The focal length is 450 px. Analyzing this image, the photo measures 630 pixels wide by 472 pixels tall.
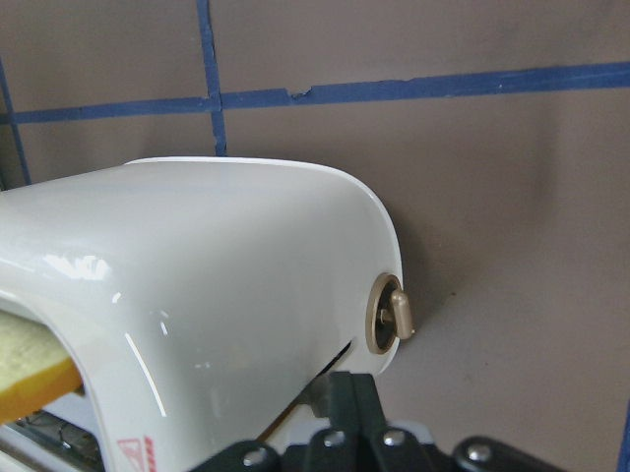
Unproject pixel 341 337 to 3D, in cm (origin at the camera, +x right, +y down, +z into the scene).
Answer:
(0.8, 4.4, 19.0)

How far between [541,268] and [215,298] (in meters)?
0.163

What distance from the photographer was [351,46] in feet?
0.772

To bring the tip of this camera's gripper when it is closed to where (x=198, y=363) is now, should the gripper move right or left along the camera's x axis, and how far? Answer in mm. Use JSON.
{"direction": "left", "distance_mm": 46}

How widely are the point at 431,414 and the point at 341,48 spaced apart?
22.1 cm

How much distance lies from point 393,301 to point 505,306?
6.8cm

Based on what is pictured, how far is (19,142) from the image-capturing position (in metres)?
0.411

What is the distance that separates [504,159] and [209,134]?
18.4cm

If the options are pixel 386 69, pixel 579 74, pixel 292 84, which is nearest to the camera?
pixel 579 74

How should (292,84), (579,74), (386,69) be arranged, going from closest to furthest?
(579,74), (386,69), (292,84)

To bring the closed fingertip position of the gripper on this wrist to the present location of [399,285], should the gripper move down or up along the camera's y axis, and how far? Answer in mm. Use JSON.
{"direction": "up", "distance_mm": 35}

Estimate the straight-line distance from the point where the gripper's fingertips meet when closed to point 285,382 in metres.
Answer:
0.024

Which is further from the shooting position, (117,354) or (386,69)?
(386,69)

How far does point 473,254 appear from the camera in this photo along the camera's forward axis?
0.237m

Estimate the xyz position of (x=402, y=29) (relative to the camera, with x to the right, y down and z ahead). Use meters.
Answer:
(0.040, -0.099, 0.221)

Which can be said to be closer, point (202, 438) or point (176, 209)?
point (202, 438)

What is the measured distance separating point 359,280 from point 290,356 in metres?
0.055

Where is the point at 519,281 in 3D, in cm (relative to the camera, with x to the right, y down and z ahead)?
(10.1, 2.5, 23.0)

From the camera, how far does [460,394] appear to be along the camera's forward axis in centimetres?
26.7

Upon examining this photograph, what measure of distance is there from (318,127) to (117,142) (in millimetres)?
176

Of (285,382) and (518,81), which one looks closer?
(285,382)

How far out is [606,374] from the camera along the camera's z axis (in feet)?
0.732

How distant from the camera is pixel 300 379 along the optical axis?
0.550 feet

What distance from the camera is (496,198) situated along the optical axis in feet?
0.733

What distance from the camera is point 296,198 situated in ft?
0.640

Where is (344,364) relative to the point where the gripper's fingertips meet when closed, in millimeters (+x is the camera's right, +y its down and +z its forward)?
(-1, -4, 35)

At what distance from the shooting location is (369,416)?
0.416 ft
